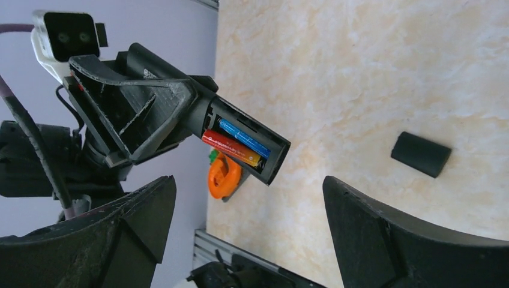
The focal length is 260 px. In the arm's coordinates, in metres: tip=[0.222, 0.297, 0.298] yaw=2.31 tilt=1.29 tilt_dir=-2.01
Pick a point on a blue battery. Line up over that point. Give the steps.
Blue battery: at (227, 126)
Where the gripper would land: (431, 193)
Error right in the image ≈ -0.023 m
Error up in the image ≈ 0.039 m
Image right, in the arm's axes = (cos(yaw), sin(yaw)) = (cos(2.31), sin(2.31)) = (-0.674, 0.739)
Image up, in the arm's axes = (-sin(yaw), cos(yaw)) = (-0.739, -0.674)
Move = error right × image right + error up × image up = -0.023 × (-0.674, 0.739) + 0.039 × (-0.739, -0.674) = (-0.013, -0.043) m
New position = tip + move = (0.222, 0.297) + (-0.013, -0.043) = (0.209, 0.254) m
Length of the move = √((-0.013)² + (-0.043)²) = 0.045 m
Lined up to begin with (within 0.02 m)? 0.045 ≥ 0.02, so no
